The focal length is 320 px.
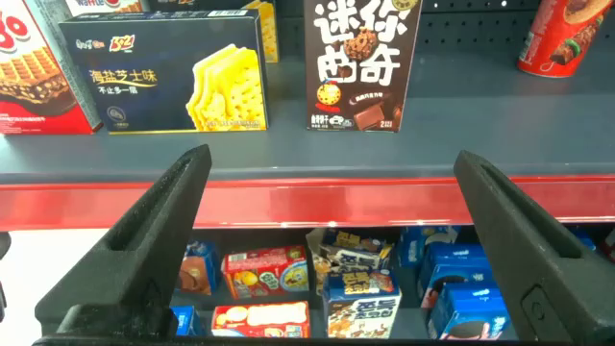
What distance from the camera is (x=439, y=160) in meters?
0.263

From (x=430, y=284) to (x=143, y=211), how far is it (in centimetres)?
53.9

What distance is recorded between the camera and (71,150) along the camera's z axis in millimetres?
274

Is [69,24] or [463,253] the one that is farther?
[463,253]

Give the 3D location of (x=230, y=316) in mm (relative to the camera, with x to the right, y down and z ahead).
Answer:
(-119, 219, 495)

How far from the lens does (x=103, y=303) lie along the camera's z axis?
2.53 inches

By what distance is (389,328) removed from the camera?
0.509m

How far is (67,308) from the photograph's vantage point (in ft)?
0.207

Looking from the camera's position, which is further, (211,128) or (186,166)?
(211,128)

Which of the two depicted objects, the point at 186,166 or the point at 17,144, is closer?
the point at 186,166

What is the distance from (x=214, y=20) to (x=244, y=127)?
9.3 centimetres

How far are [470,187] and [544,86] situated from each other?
0.380m

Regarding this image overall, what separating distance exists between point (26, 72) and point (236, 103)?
0.173 metres

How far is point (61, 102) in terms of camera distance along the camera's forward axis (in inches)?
10.97

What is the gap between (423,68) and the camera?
42.8 cm

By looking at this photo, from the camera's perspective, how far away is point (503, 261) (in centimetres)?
9.4

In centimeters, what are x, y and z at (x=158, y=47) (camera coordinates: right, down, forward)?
(-12.0, -10.6, 25.6)

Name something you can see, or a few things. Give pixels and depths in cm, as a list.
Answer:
- navy cracker box [164, 71]: 26.7 cm
- brown box [363, 62]: 26.0 cm
